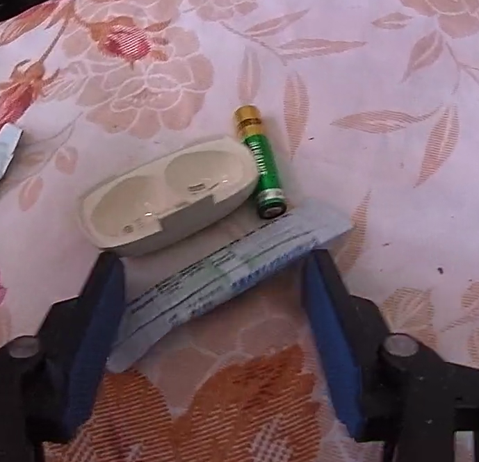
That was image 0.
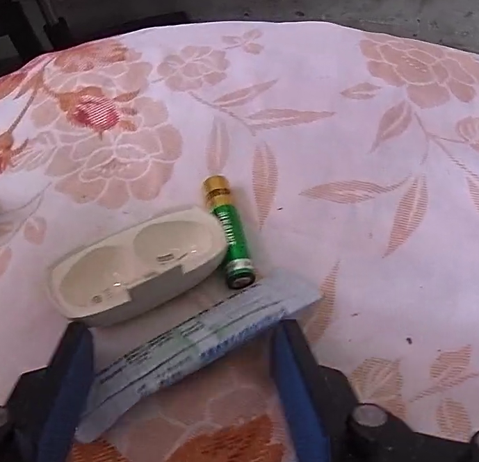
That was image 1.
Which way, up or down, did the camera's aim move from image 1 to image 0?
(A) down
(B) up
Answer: A
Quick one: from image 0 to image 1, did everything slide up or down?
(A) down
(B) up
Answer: A
